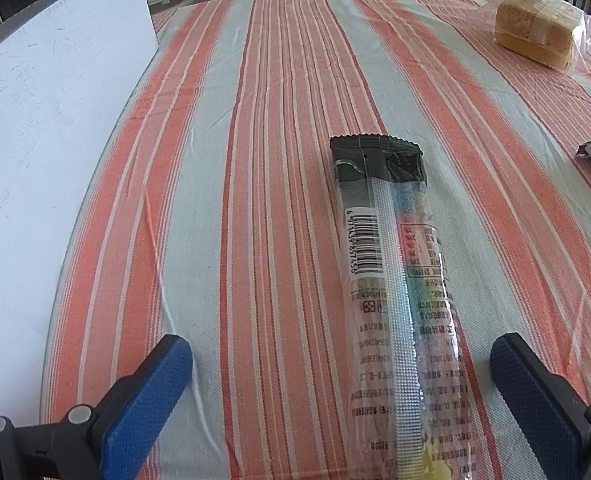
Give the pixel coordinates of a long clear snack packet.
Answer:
(399, 331)

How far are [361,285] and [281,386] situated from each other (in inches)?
1.67

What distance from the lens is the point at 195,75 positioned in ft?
0.774

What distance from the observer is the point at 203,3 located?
0.369 metres

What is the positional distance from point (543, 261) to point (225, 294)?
0.129 m

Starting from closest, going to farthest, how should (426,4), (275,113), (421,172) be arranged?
(421,172) < (275,113) < (426,4)

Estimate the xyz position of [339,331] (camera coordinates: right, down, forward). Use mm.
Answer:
(14, 31, 115)

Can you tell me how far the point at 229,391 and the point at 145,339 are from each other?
0.128ft

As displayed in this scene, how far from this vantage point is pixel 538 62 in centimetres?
22.3

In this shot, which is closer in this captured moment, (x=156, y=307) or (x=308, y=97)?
(x=156, y=307)

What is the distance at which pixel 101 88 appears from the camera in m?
0.187

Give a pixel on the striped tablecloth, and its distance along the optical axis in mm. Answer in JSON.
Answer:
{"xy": [248, 101], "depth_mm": 203}

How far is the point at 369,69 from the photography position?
21.5 centimetres

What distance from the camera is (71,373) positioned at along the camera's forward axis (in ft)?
0.371

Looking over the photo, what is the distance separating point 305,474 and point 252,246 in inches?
3.39

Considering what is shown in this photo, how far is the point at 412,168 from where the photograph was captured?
146 millimetres

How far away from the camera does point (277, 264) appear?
0.133 m

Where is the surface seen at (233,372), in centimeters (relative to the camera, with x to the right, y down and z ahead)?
(-2.1, 4.4, 11.1)

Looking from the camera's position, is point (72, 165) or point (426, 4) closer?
point (72, 165)
